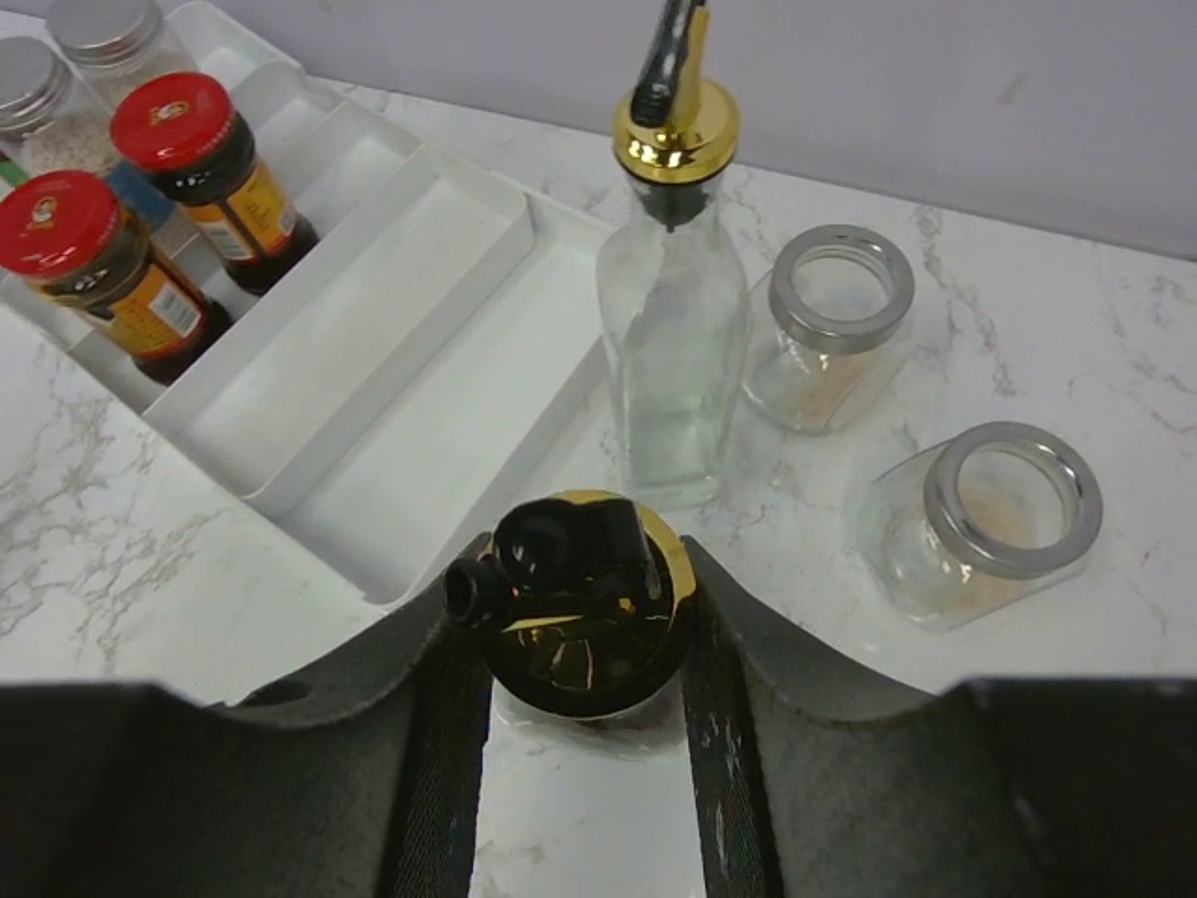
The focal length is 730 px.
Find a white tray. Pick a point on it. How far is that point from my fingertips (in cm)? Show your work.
Where the fingertips would meet: at (585, 553), depth ≈ 14.9 cm
White tray: at (376, 403), depth ≈ 45.5 cm
Forward = object depth − fingertip depth = 45.5 − 14.9 = 30.6 cm
Right of the fingertips ≈ -13.4 cm
Down from the fingertips ≈ -5.0 cm
Straight-line distance = √(forward² + right² + down²) = √(30.6² + (-13.4)² + (-5.0)²) = 33.8 cm
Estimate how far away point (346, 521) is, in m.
0.439
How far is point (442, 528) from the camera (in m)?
0.433
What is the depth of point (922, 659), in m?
0.386
